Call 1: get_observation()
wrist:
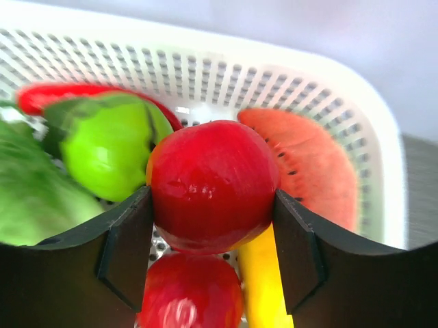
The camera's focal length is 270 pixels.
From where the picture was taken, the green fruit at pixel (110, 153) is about 17.2 cm away.
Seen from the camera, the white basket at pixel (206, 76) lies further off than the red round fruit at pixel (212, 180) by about 10.0 cm.
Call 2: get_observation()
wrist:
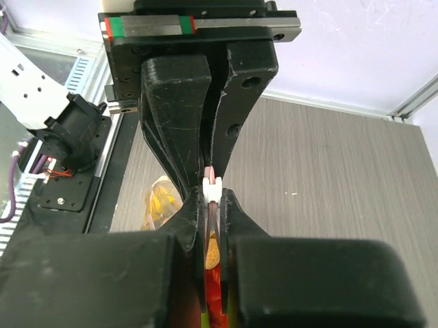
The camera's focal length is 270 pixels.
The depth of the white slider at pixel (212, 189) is 13.8 cm.
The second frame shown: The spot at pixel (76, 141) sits 38.3 cm from the camera.
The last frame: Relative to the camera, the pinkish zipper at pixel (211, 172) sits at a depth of 14.5 cm.
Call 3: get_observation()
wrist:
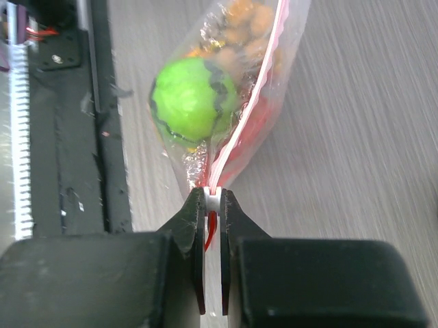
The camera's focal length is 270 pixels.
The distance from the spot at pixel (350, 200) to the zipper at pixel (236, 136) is 32.5 cm.
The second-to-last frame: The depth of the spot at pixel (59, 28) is 60.9 cm.
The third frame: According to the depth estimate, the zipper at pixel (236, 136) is 15.2 cm from the camera.
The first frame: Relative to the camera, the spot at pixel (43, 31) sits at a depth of 19.3 cm.
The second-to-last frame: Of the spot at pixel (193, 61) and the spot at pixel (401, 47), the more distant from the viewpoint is the spot at pixel (401, 47).
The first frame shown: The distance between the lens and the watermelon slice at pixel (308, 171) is 20.2 cm.
